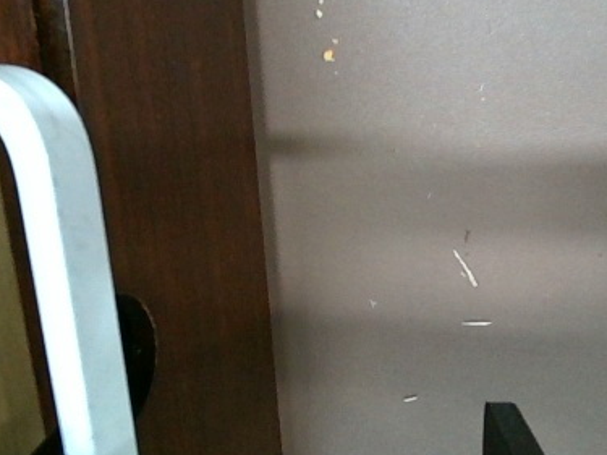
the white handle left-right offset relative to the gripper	0.040 m left.
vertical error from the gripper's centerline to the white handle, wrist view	0.076 m up.
